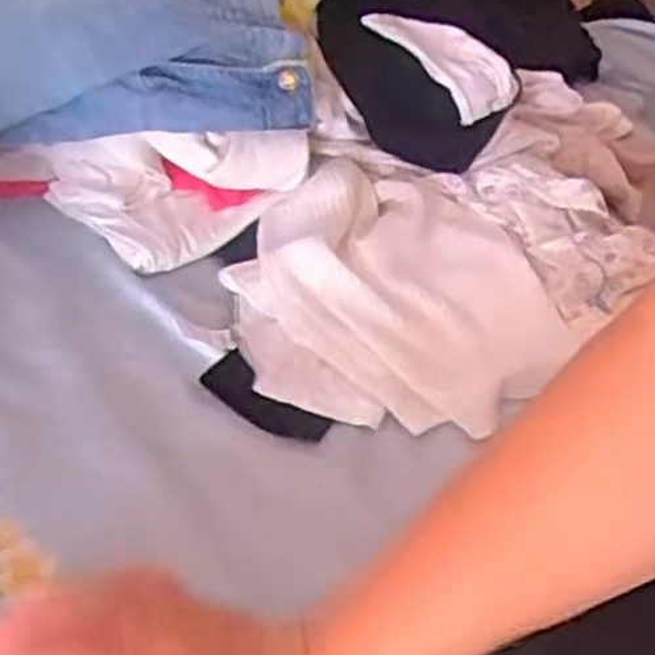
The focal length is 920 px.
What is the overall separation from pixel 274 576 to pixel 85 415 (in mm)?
174

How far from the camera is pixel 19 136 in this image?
2.403 ft

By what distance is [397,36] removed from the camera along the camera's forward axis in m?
0.83

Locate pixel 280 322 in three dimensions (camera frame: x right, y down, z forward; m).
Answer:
(-0.035, -0.004, 0.667)

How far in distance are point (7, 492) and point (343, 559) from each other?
0.20 meters

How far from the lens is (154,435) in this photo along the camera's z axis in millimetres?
595

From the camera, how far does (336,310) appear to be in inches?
26.08

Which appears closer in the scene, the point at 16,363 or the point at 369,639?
the point at 369,639

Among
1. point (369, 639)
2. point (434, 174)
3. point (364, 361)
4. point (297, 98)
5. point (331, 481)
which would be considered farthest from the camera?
point (434, 174)

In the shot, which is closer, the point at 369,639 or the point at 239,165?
the point at 369,639

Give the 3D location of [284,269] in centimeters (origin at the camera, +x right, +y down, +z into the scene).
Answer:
(-3.3, -4.4, 69.1)

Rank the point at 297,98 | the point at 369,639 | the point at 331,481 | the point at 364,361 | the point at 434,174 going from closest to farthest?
the point at 369,639
the point at 331,481
the point at 364,361
the point at 297,98
the point at 434,174

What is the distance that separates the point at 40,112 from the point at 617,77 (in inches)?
26.98

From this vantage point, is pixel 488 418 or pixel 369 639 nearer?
pixel 369 639

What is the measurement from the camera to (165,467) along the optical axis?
0.57 m

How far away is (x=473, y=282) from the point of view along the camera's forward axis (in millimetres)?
716

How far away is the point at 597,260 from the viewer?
2.439 feet

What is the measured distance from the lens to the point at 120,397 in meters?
0.62

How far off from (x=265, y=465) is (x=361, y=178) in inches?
12.13

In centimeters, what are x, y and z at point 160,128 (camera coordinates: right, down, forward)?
(-13.4, -16.0, 72.7)

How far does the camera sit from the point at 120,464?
22.51 inches

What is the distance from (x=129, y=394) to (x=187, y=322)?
0.242ft

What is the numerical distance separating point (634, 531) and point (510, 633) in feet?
0.20
